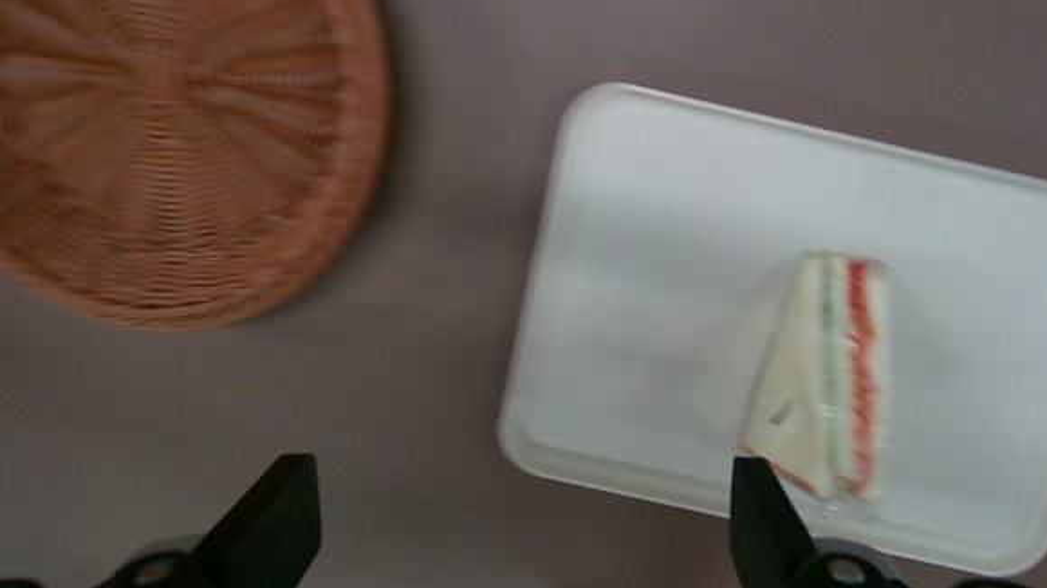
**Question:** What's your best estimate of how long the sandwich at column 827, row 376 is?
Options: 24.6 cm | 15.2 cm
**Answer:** 15.2 cm

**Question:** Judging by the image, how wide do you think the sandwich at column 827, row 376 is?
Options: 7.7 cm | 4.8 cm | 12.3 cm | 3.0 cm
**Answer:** 7.7 cm

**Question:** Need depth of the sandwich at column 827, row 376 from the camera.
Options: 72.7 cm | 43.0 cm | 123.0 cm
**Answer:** 43.0 cm

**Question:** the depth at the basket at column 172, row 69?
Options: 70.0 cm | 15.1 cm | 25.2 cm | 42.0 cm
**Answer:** 42.0 cm

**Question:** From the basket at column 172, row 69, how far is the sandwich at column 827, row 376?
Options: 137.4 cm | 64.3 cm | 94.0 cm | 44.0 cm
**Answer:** 44.0 cm

